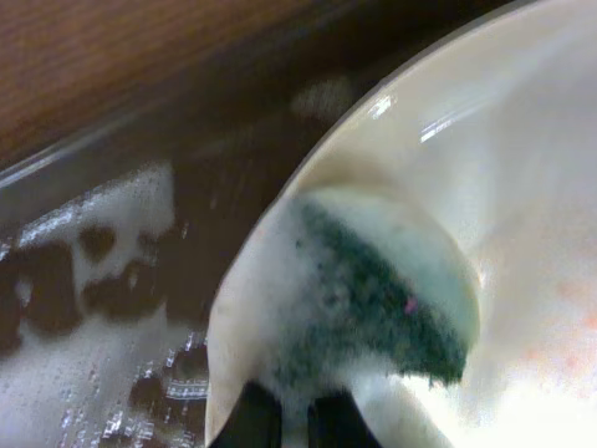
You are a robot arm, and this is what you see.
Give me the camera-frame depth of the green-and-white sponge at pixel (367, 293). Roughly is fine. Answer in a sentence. The green-and-white sponge at pixel (367, 293) lies at roughly 3 inches from the camera.
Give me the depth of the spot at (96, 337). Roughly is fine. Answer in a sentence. The spot at (96, 337) lies at roughly 4 inches from the camera.
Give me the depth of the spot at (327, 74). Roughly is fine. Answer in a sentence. The spot at (327, 74) lies at roughly 4 inches from the camera.
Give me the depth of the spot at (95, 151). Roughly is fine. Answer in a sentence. The spot at (95, 151) lies at roughly 4 inches from the camera.
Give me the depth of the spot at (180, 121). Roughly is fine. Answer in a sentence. The spot at (180, 121) lies at roughly 4 inches from the camera.
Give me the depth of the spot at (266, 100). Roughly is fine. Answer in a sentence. The spot at (266, 100) lies at roughly 4 inches from the camera.
